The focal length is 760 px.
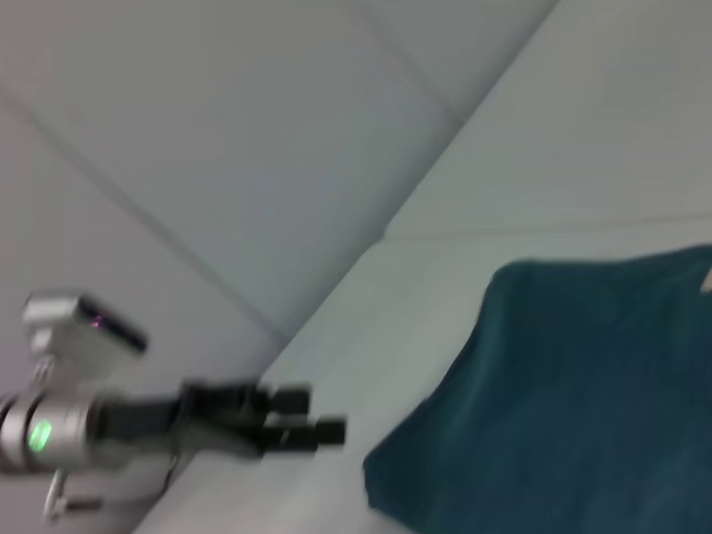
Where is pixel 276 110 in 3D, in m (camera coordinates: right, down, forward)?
(-0.096, -0.189, 0.923)

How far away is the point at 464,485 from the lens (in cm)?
49.3

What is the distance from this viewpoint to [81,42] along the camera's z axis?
0.82 m

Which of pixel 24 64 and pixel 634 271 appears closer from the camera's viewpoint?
pixel 634 271

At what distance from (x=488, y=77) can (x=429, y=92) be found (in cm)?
9.9

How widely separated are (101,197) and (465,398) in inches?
19.48

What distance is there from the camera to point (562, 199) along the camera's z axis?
68.7 centimetres

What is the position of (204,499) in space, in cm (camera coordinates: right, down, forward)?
(-15.0, 23.0, 76.1)

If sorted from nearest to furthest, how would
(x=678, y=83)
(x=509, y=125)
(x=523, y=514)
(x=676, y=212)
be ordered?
(x=523, y=514), (x=676, y=212), (x=678, y=83), (x=509, y=125)

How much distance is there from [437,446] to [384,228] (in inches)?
19.46

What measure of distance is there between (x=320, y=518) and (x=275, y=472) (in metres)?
0.12

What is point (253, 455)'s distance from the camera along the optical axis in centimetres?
47.9

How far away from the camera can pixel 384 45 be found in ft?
3.19

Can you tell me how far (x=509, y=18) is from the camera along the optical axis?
1.06 metres

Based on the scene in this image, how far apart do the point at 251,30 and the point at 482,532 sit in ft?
2.14

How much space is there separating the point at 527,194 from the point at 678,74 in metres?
0.17

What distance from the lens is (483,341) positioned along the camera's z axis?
0.54 meters

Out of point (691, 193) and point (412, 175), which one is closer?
point (691, 193)

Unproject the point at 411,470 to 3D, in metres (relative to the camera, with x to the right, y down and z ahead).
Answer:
(0.039, 0.144, 0.539)

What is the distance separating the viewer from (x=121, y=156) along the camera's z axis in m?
0.85

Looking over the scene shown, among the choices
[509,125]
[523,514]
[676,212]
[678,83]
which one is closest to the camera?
[523,514]

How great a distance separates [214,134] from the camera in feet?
2.94

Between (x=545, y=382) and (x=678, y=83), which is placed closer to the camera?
(x=545, y=382)
